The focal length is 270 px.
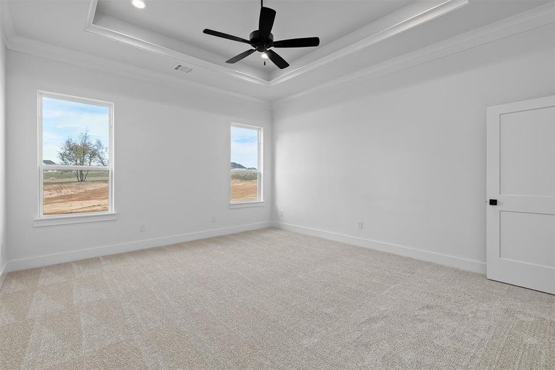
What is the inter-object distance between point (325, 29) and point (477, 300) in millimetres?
3701

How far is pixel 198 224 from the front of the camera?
5.07 m

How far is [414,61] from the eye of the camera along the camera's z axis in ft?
12.6

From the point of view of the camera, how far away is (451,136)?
3547 millimetres

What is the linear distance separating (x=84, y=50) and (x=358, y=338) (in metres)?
4.72

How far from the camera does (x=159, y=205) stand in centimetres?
459

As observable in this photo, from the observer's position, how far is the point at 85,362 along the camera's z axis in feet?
5.59

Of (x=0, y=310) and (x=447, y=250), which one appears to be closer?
(x=0, y=310)

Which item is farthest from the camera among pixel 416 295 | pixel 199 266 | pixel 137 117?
pixel 137 117

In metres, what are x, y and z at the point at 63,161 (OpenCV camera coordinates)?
(-3.04, -0.33, 3.80)

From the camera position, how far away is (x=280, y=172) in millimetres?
6129

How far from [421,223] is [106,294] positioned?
159 inches

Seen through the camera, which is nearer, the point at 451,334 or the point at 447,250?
the point at 451,334

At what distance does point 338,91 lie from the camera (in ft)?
16.1

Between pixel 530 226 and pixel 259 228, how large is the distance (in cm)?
447

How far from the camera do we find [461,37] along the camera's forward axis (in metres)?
3.33

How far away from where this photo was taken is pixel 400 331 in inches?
80.8

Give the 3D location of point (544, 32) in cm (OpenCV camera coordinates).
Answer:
(288, -164, 288)

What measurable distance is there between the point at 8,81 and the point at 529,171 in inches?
244

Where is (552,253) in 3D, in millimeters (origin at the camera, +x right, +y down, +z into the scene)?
(2831, 700, 2746)

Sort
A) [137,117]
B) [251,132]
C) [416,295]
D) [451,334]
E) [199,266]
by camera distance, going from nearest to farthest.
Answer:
1. [451,334]
2. [416,295]
3. [199,266]
4. [137,117]
5. [251,132]

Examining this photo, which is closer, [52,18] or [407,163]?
[52,18]

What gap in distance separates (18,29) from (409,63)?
5053 millimetres
